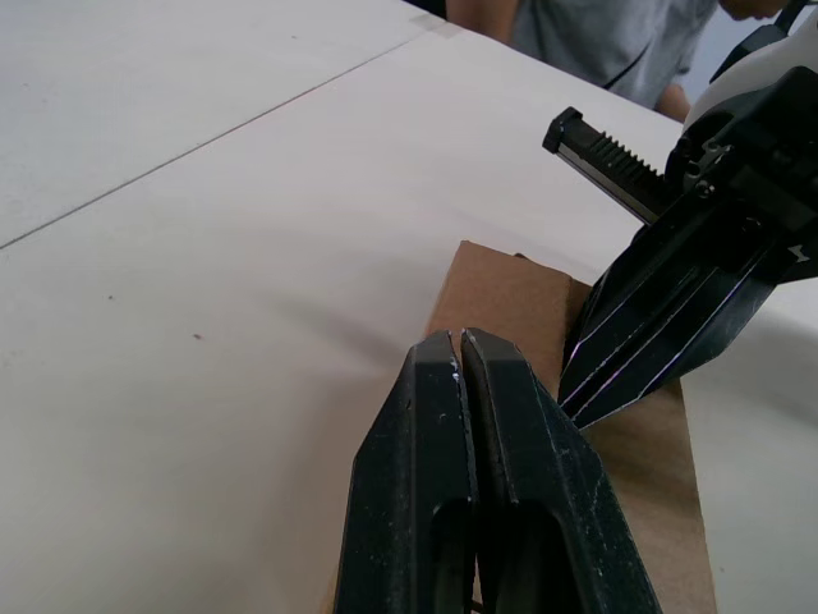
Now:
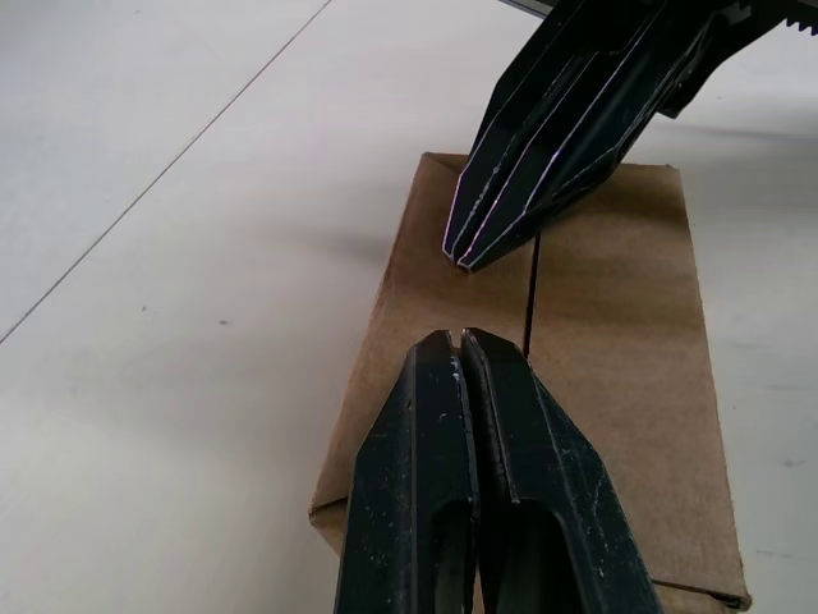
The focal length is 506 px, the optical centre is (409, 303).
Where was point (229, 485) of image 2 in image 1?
[175, 506]
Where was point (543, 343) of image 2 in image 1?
hidden
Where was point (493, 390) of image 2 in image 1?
on the gripper
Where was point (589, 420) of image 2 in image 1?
hidden
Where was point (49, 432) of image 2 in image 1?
out of view
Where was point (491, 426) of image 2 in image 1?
on the gripper
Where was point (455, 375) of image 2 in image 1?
on the gripper
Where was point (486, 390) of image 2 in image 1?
on the gripper
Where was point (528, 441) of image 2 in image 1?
on the gripper
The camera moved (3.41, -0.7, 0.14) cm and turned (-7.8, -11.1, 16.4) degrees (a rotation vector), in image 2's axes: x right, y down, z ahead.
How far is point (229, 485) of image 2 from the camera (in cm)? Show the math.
Match in image 1: (175, 506)
Lens distortion: small
With the camera's turn undone = (175, 506) rotated by (7.8, 11.1, -16.4) degrees = (342, 460)
Parallax in x = 342 - 229 = 113 px
Pixels from centre = 342 - 409 = -67 px
Depth = (focal length × move right - pixels from centre × move ahead) / parallax = (506 × 3.41 - (-67) × 0.14) / 113 = (1725.46 - (-9.38)) / 113 = 1734.84 / 113 = 15.4 cm
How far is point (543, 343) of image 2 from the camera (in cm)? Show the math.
Match in image 1: hidden, so can't triangulate
Depth by eye ≈ 10.8 cm
